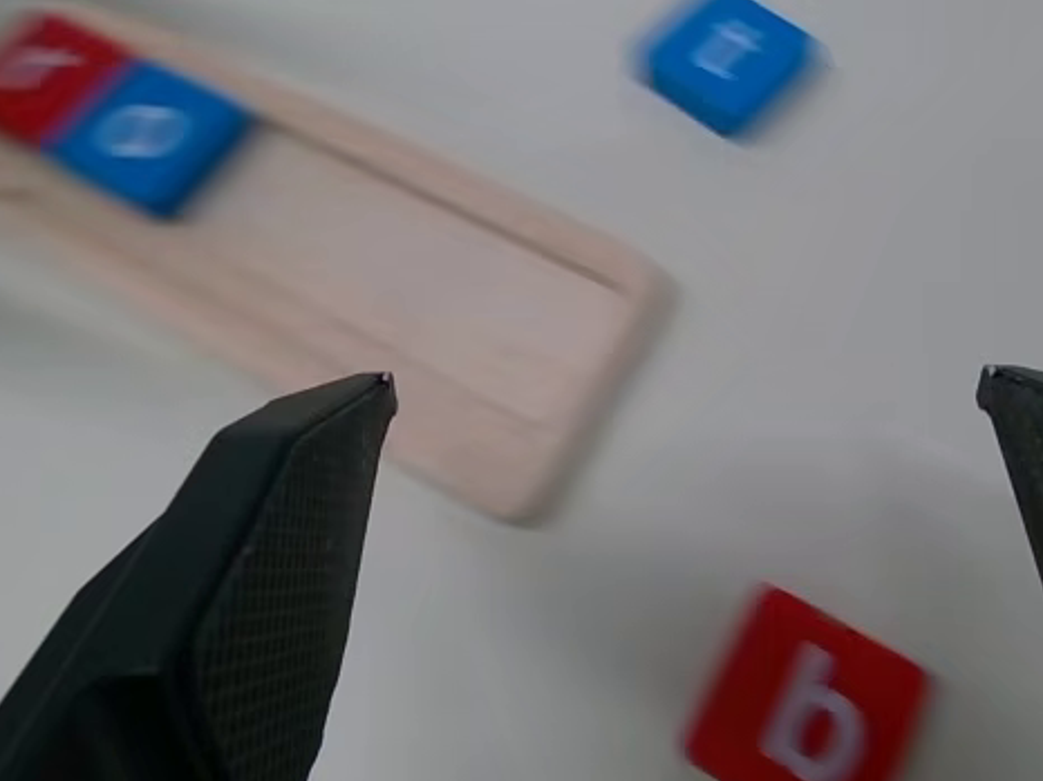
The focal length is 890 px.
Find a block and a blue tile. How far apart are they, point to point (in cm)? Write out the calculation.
Block: at (804, 726), depth ~ 13.8 cm
Blue tile: at (148, 144), depth ~ 20.0 cm
Gap across the image ~ 17.1 cm
Depth gap = 20.0 - 13.8 = 6.2 cm
Distance = sqrt(gap across the image**2 + depth gap**2) = sqrt(17.1**2 + 6.2**2) = 18.2 cm
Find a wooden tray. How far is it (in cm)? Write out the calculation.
Pixel: (341, 251)
Edge pixels: (217, 350), (346, 118)
Size in the image = sqrt((346 - 217)**2 + (350 - 118)**2) = 265 px
Physical size ~ 6.1 cm
Distance = focal length * physical size / size in the image = 890 * 6.1 / 265 = 20.5 cm
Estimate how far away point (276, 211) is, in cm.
19.9
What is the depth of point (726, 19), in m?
0.206
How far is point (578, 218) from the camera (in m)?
0.194
